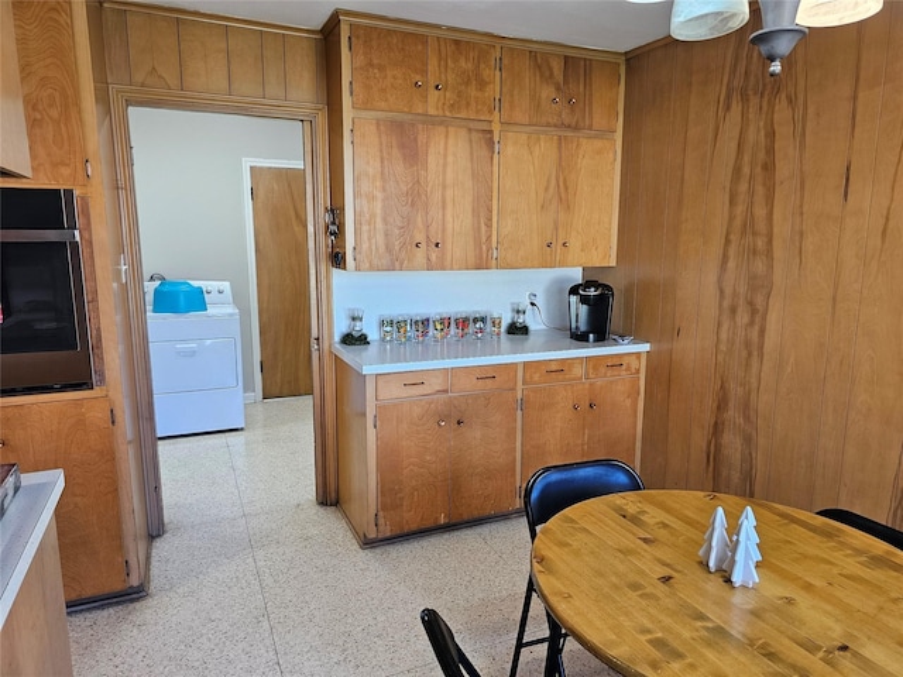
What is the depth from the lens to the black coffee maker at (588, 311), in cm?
327.1
